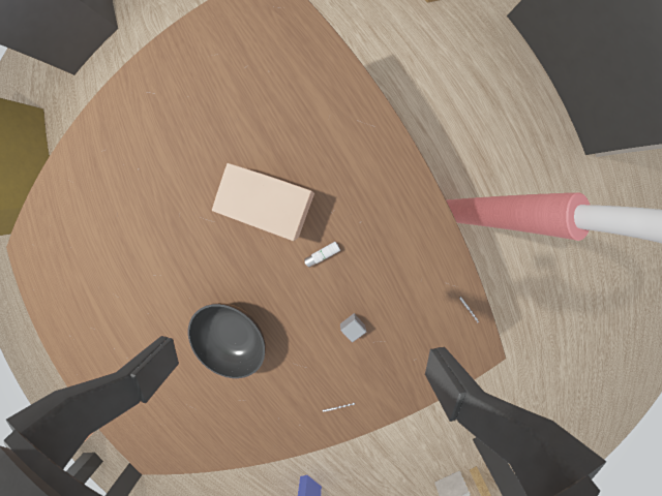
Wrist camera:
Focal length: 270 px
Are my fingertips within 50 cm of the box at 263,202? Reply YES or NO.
YES
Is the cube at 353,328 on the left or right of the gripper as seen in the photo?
Compared with the jaws, the cube at 353,328 is off to the right.
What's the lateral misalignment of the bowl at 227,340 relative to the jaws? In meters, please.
The side-to-side move that centers the gripper on the bowl at 227,340 is 0.154 m to the left.
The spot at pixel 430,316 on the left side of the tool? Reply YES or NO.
NO
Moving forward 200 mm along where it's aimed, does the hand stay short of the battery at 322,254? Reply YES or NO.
YES
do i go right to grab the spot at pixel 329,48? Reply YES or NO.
YES
